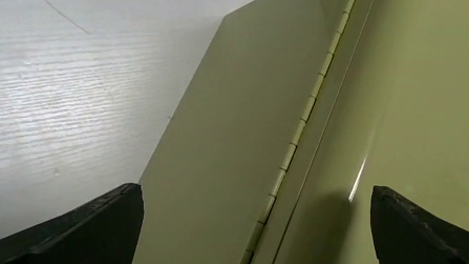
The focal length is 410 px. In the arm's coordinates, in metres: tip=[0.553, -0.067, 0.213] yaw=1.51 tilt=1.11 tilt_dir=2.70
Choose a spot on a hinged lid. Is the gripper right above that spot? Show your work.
Hinged lid: pixel (361, 156)
Spot straight below the gripper: (108, 190)
Gap right in the image ≈ 0.039 m
Gap up in the image ≈ 0.014 m
Image right, in the arm's axes = (cos(yaw), sin(yaw)) = (cos(1.51), sin(1.51)) = (0.061, 0.998)
Image up, in the arm's axes = (-sin(yaw), cos(yaw)) = (-0.998, 0.061)
Move = gap right × image right + gap up × image up = 0.039 × (0.061, 0.998) + 0.014 × (-0.998, 0.061) = (-0.012, 0.040) m
New position = tip + move = (0.553, -0.067) + (-0.012, 0.040) = (0.541, -0.027) m
Length of the move = √((-0.012)² + 0.040²) = 0.042 m
Lined up (within 0.02 m)? 0.042 ≥ 0.02, so no
